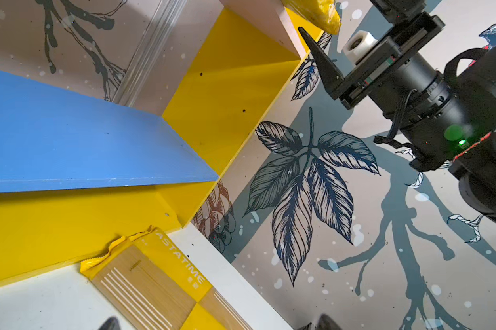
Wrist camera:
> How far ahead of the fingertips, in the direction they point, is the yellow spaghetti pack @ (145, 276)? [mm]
224
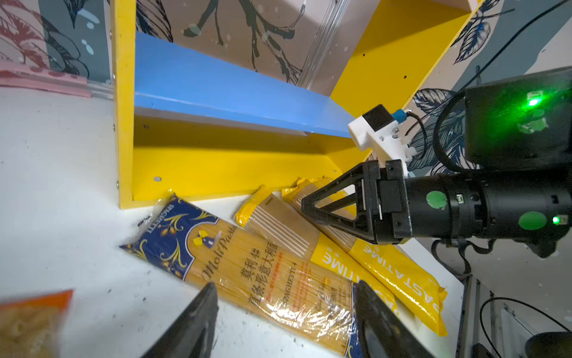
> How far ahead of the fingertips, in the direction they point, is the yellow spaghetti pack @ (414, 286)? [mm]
140
